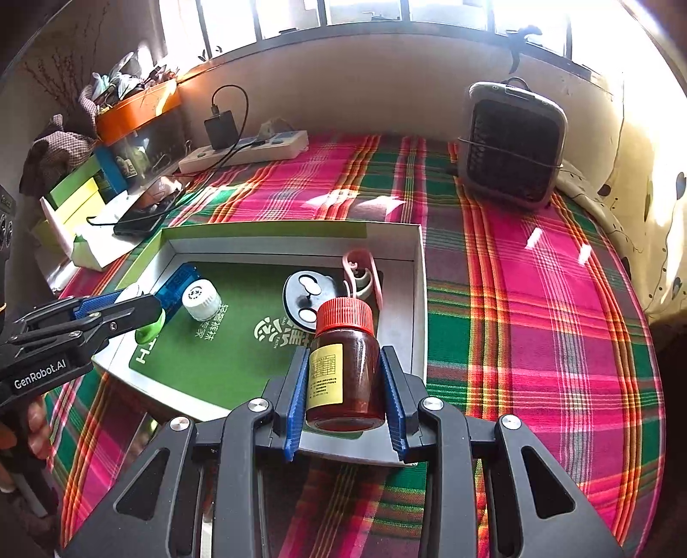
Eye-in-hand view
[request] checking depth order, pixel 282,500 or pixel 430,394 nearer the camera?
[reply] pixel 282,500
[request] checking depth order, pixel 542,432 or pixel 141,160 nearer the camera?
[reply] pixel 542,432
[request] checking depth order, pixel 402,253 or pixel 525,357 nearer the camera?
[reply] pixel 525,357
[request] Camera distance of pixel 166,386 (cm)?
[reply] 14.6
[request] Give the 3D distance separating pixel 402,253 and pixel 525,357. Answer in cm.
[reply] 11.8
